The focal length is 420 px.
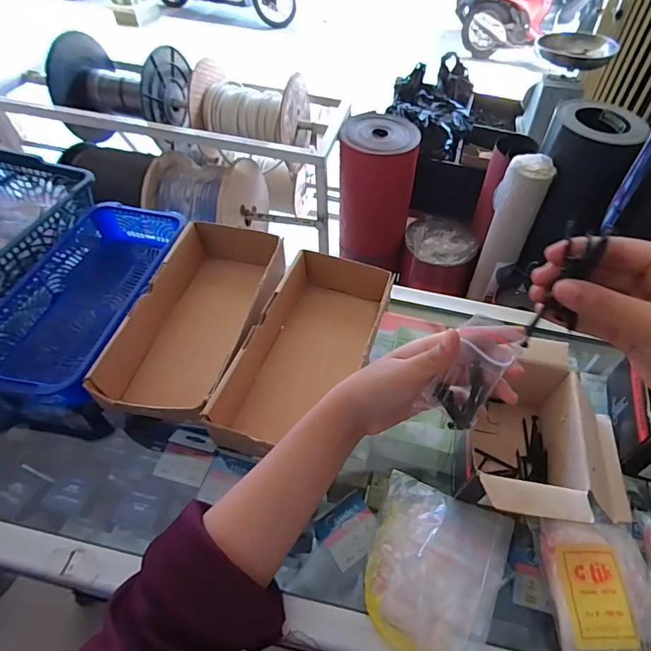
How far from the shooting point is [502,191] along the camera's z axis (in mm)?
1123

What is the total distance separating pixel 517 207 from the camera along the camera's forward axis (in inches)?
43.43

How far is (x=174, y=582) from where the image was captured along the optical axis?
28.7 cm

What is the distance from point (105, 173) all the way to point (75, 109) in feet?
0.654

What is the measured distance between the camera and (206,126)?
51.61 inches

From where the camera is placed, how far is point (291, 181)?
187.4cm

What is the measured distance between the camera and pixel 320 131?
131.1cm

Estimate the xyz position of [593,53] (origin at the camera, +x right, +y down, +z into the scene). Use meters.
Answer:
(0.918, -0.929, 1.344)

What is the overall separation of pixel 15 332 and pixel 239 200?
2.929 ft

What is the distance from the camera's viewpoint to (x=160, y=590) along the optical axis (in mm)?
286

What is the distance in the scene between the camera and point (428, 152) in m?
1.453

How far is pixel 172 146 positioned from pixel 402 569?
141.7cm

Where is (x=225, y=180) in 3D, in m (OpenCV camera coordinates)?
(-0.264, -0.401, 1.215)

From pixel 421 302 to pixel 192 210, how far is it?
3.040 feet

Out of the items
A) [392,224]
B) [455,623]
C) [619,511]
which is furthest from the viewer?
[392,224]

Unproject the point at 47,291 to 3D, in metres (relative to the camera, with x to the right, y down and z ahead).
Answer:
(-0.319, -0.039, 0.539)

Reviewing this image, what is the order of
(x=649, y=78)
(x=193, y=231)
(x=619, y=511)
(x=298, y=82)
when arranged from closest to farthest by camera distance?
1. (x=619, y=511)
2. (x=193, y=231)
3. (x=298, y=82)
4. (x=649, y=78)

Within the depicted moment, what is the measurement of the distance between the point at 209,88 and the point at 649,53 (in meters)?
1.790

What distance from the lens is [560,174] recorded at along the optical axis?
3.554 ft

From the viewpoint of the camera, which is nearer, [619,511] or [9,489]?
[619,511]

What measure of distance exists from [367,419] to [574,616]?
8.71 inches

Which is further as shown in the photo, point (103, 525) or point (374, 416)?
point (103, 525)

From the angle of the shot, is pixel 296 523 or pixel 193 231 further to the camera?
pixel 193 231
